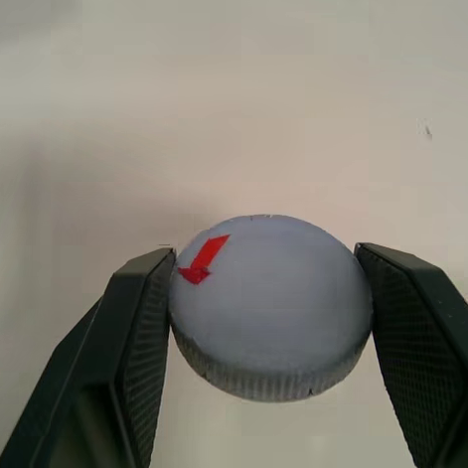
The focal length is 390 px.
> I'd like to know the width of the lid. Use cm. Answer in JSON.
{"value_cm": 4.5}
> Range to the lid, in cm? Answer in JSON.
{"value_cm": 8.1}
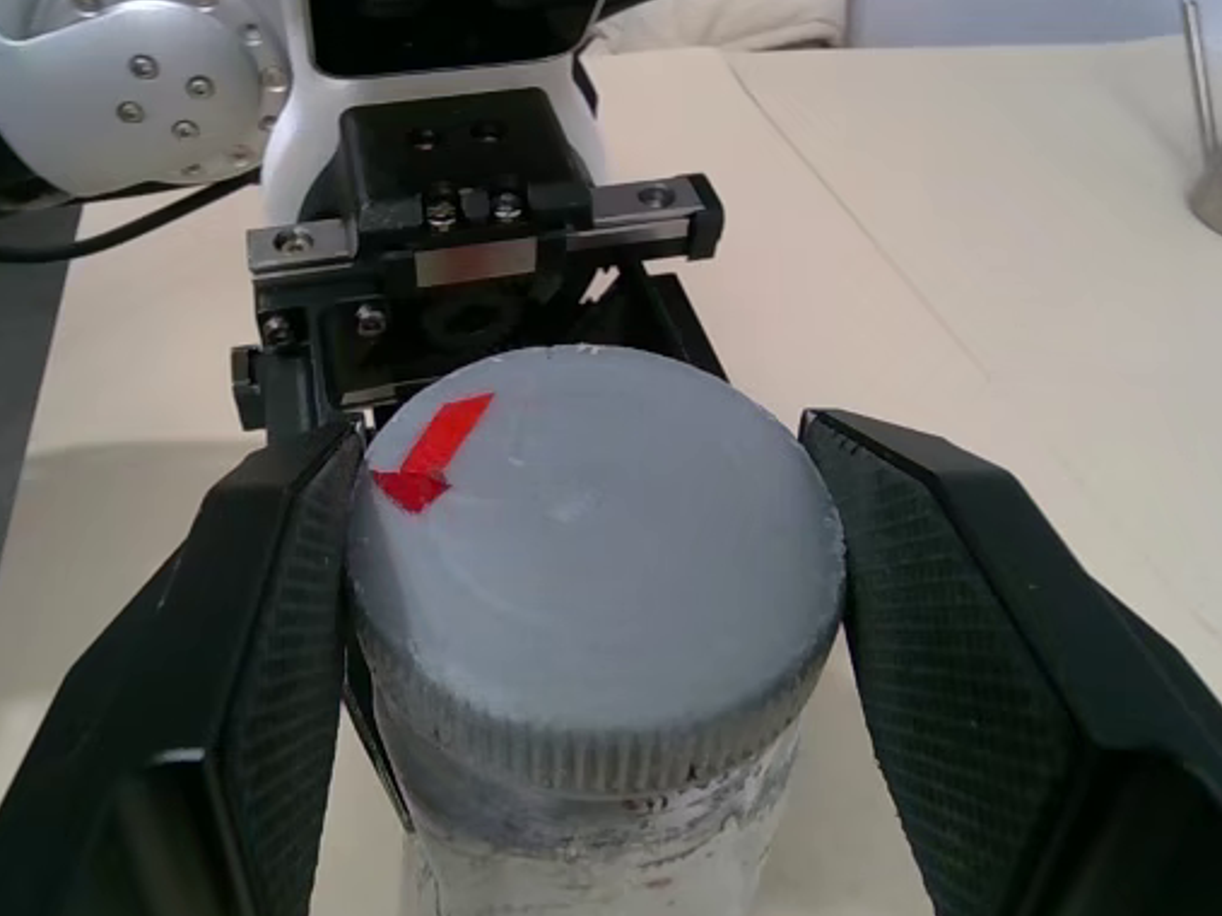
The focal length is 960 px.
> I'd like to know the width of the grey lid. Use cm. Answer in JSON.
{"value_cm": 4.6}
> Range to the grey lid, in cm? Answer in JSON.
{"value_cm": 9.0}
